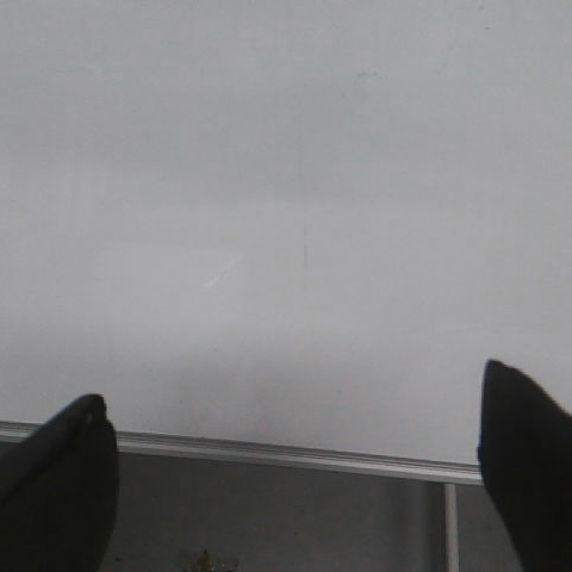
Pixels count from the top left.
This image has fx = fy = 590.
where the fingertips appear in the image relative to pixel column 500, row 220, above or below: below
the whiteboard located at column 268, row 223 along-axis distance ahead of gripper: 19.6 centimetres
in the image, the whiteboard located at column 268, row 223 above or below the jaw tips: above
